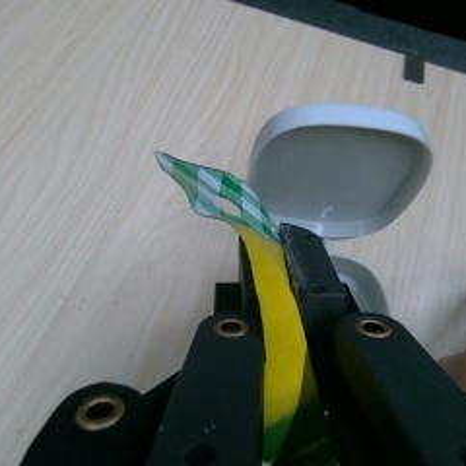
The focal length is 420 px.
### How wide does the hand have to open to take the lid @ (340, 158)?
Roughly 7.4 centimetres.

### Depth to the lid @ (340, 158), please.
About 17.6 centimetres from the camera.

